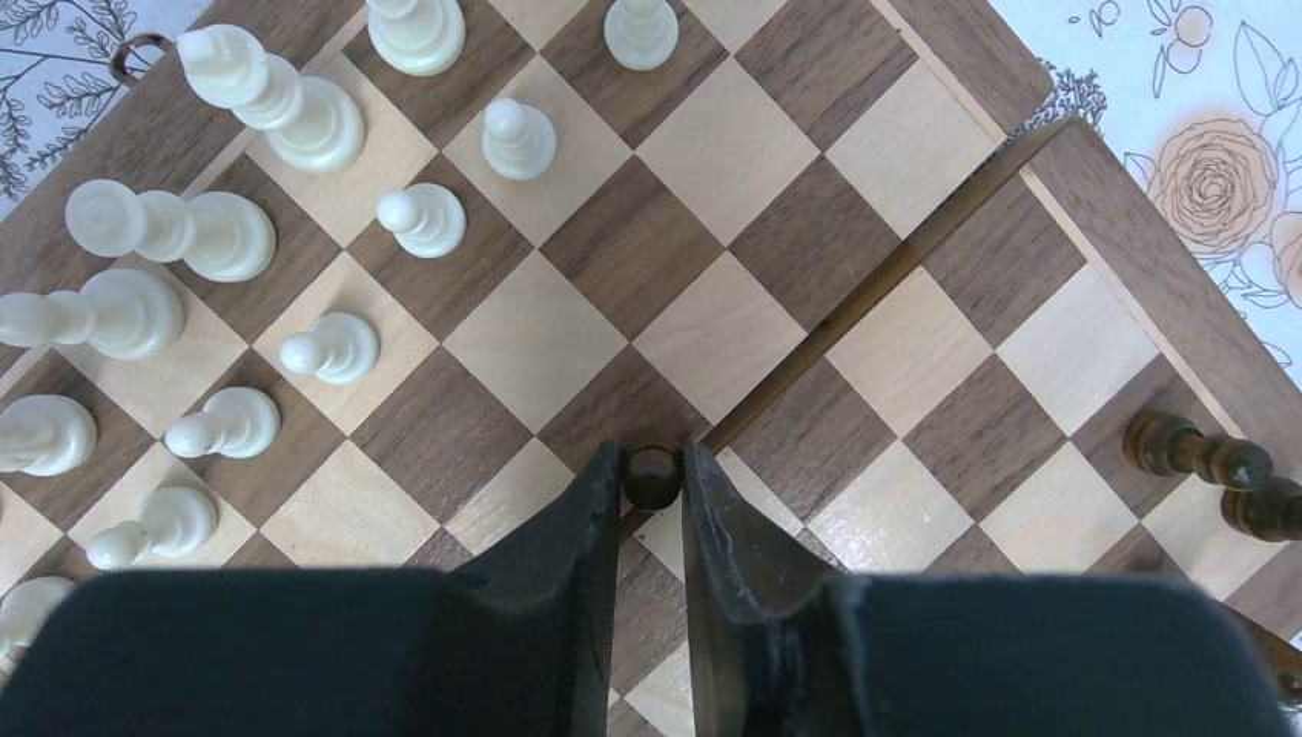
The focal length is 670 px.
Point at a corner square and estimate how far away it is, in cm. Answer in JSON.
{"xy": [725, 149], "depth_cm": 14.9}
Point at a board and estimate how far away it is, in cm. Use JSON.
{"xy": [766, 161], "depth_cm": 15.0}
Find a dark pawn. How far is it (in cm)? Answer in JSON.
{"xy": [1169, 449], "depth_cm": 15.2}
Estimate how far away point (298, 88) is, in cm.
12.0
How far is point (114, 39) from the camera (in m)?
0.163
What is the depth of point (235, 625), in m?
0.032
